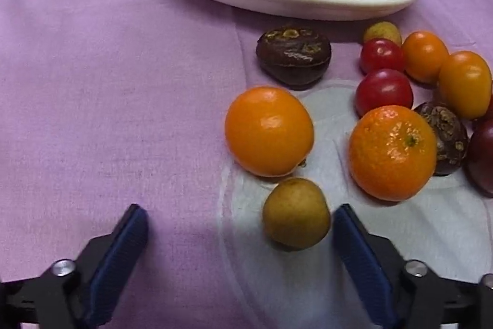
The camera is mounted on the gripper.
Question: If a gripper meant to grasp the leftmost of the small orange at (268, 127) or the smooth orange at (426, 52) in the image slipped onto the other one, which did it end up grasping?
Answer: The smooth orange

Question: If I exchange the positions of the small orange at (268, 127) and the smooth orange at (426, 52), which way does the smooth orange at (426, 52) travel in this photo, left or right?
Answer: Left

